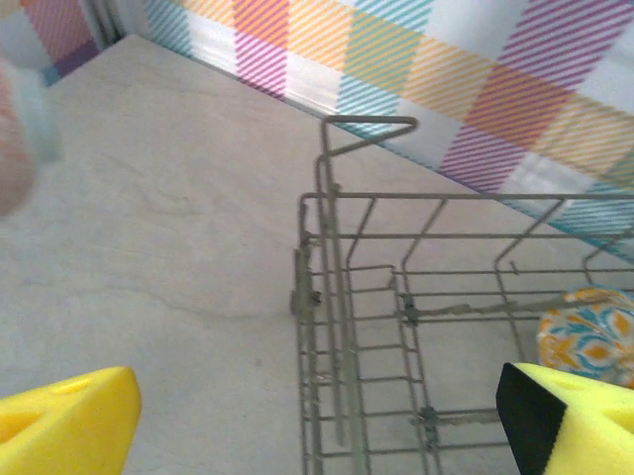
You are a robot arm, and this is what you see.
Question: In this picture, the orange-teal bowl at column 585, row 336 is left of the gripper or right?
Answer: Right.

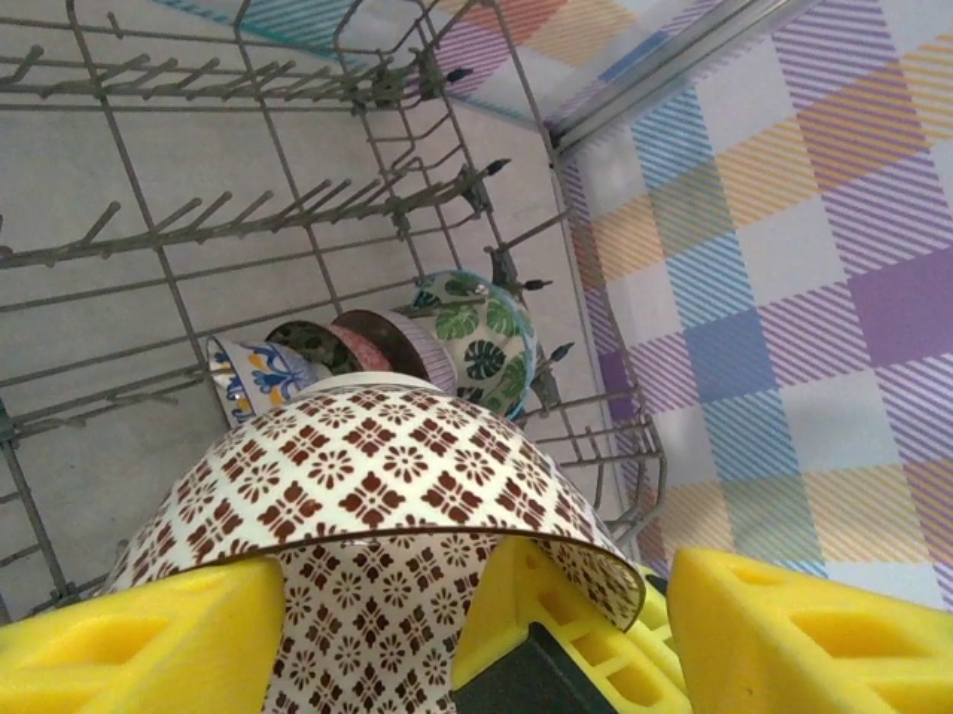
Question: In this picture, the green-leaf bowl at column 484, row 342 is left of the gripper or right?
Answer: Right.

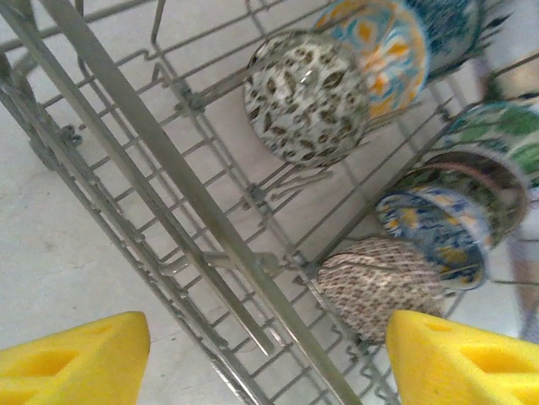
Question: In this picture, the lattice bowl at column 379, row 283 is left of the gripper or right?
Answer: Right.

